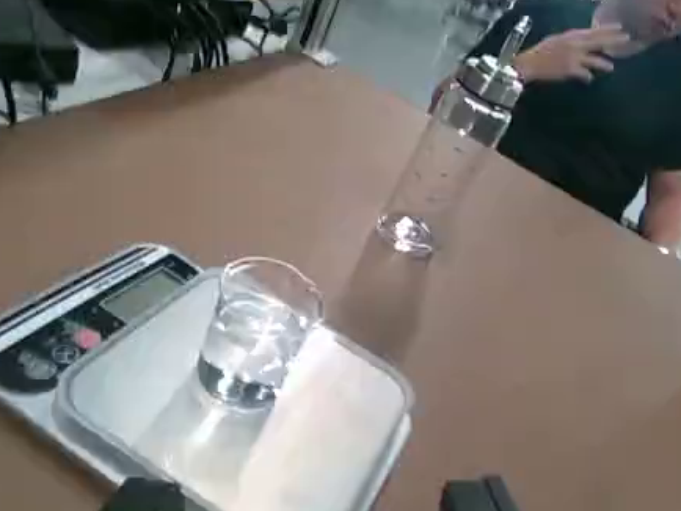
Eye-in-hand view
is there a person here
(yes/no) Yes.
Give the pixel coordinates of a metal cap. (490, 80)
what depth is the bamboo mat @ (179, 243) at No bamboo mat in view, so I can't say.
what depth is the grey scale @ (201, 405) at 11.6 inches.
